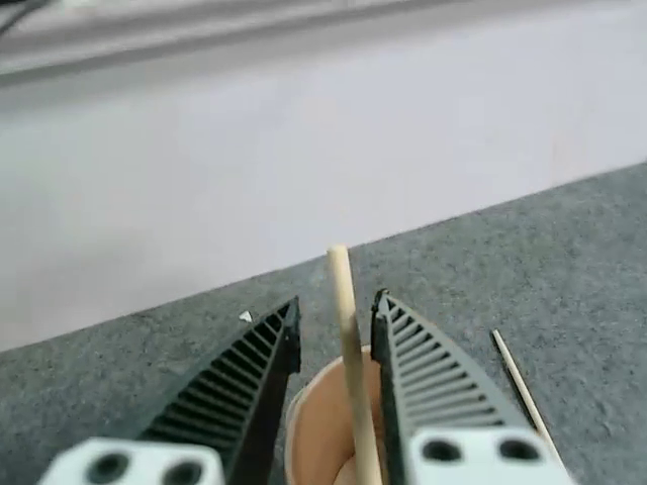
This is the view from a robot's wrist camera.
Question: Where along the depth axis is point column 114, row 351, counting from the camera?
Answer: 411 mm

Question: Where along the depth axis is point column 125, row 457, counting from the camera?
Answer: 74 mm

Question: Where along the depth axis is point column 166, row 82, counting from the camera?
Answer: 308 mm

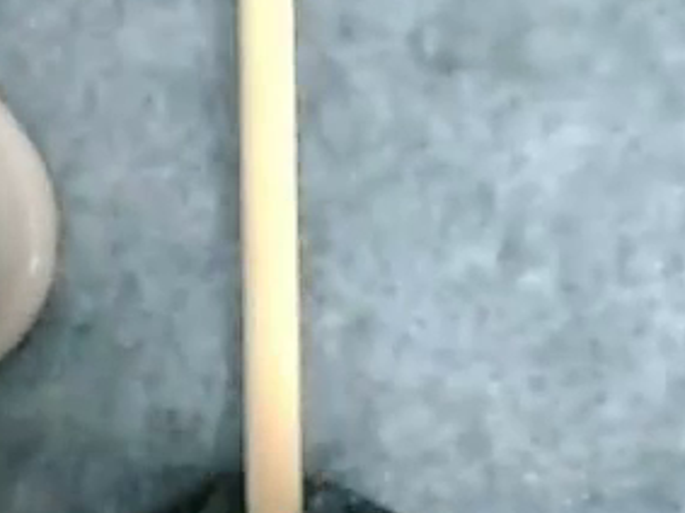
Question: Where along the depth axis is the chopstick near column 260, row 102, counting from the camera?
Answer: 139 mm

Question: Where along the depth axis is point column 465, row 185, counting from the camera?
Answer: 142 mm

Question: Where along the depth axis is point column 59, row 303, counting from the camera?
Answer: 152 mm

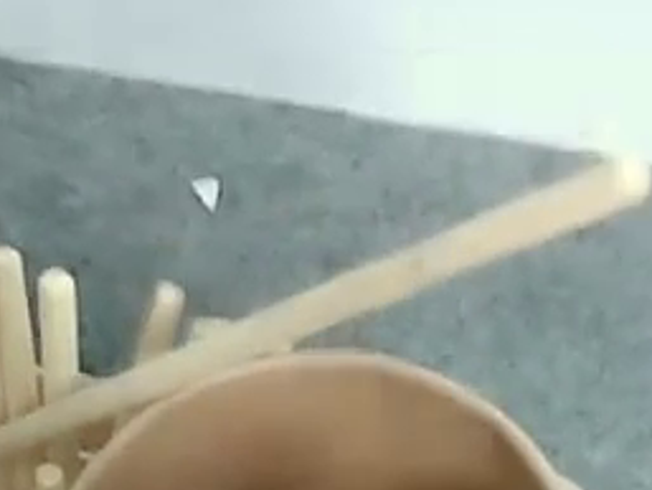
Question: Where along the depth axis is point column 24, row 257, counting from the camera?
Answer: 437 mm

Question: Where along the depth axis is point column 551, row 1, counting from the camera?
Answer: 390 mm

Question: Where along the depth axis is point column 36, row 201, counting from the camera?
Answer: 453 mm

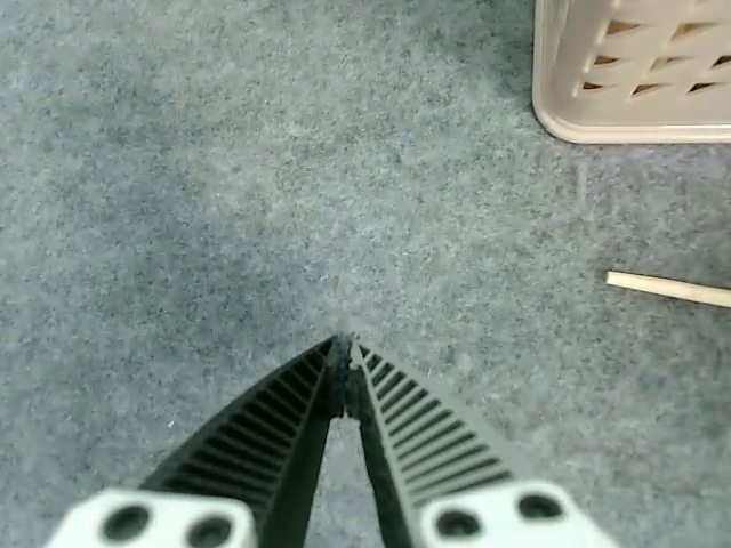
Question: Where along the depth axis is the basket near column 628, row 80, counting from the camera?
Answer: 154 mm

Question: Where along the depth axis is point column 311, row 529, counting from the camera?
Answer: 178 mm

Question: Where along the depth axis is point column 540, row 145, counting from the camera?
Answer: 187 mm

